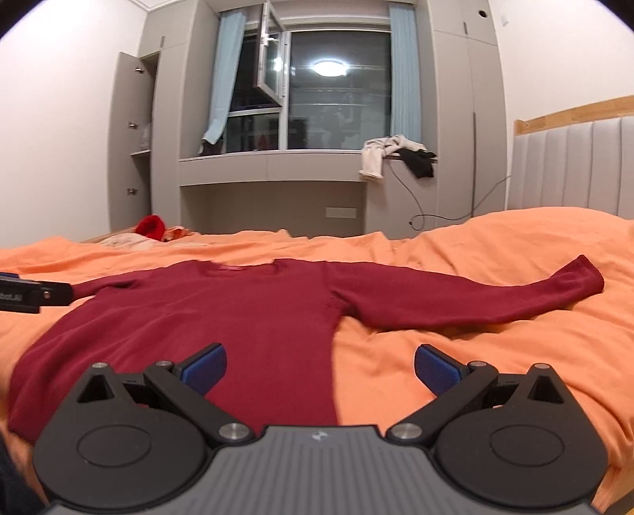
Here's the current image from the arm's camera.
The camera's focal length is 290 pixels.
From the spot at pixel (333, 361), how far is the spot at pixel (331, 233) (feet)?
7.2
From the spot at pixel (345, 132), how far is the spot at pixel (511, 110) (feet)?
5.0
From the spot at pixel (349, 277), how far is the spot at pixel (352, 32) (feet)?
9.6
